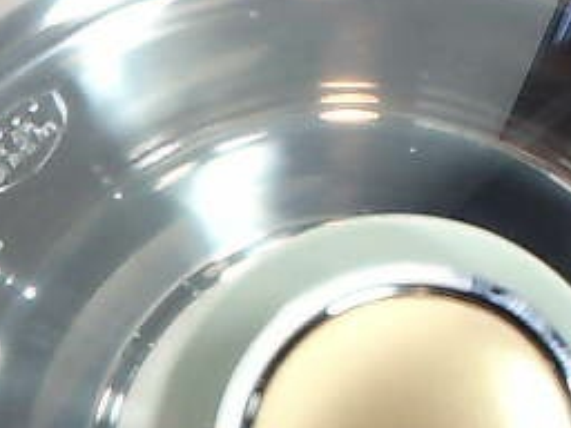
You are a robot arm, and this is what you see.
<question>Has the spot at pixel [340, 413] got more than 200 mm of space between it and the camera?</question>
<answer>No</answer>
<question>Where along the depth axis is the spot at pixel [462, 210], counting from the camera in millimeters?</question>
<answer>256</answer>
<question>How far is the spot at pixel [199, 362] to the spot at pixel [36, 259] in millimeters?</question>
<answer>95</answer>
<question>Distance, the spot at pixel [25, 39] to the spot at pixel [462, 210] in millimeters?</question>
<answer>113</answer>
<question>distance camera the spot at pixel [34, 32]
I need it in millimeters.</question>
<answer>203</answer>
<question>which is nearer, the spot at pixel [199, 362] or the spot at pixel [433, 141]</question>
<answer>spot at pixel [199, 362]</answer>
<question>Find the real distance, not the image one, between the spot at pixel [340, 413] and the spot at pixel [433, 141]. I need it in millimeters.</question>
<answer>155</answer>
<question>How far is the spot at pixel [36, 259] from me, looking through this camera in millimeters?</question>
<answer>230</answer>
